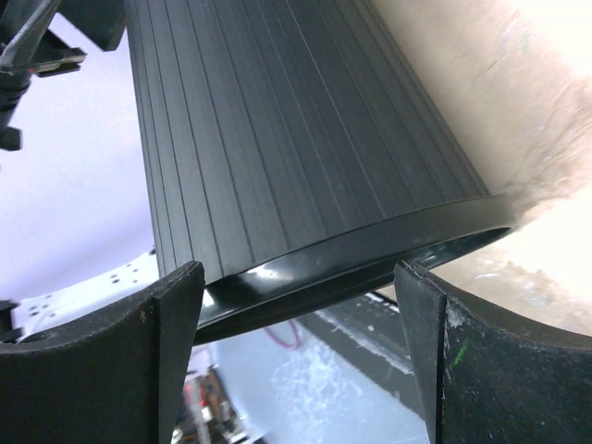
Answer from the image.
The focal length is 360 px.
- Find the distance between the spot at (499, 349) and the camera. (in mm)
= 70
- i need the depth for the spot at (203, 74)
(in mm)
= 206
- what depth is the spot at (111, 401) at
(in mm)
= 76
- Is the spot at (245, 405) in front of the spot at (43, 241), as seen from the camera?
= no
- If I'm looking through this camera, how far away is the spot at (123, 171), in mm?
= 759
- Estimate how far from the lens the spot at (435, 127) is. (in mm)
= 204
